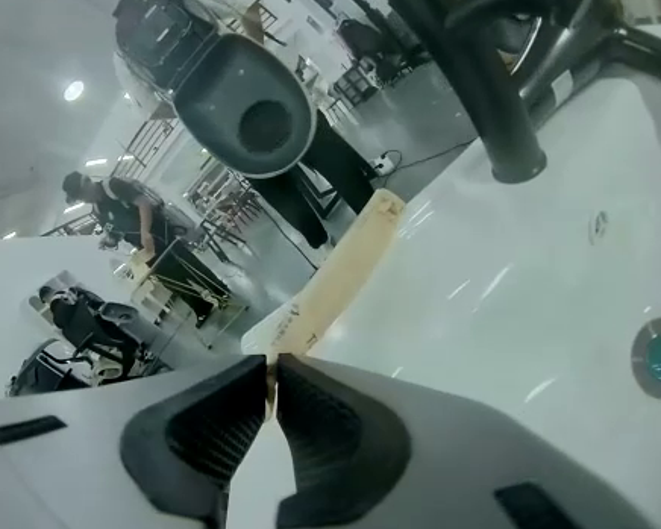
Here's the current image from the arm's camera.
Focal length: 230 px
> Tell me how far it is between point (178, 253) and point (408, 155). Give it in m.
1.74 meters
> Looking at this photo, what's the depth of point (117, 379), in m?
1.10 meters
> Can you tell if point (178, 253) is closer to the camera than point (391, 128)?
yes
